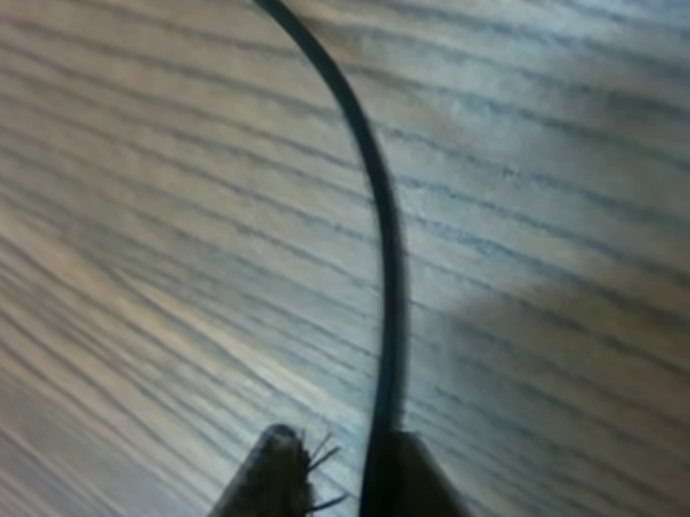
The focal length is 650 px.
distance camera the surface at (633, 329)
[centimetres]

13.5

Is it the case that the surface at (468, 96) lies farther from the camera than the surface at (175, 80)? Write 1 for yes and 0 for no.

0

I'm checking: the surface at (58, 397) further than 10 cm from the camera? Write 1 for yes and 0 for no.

1

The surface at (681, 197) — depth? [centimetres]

12.7

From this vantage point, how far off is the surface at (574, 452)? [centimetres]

14.5

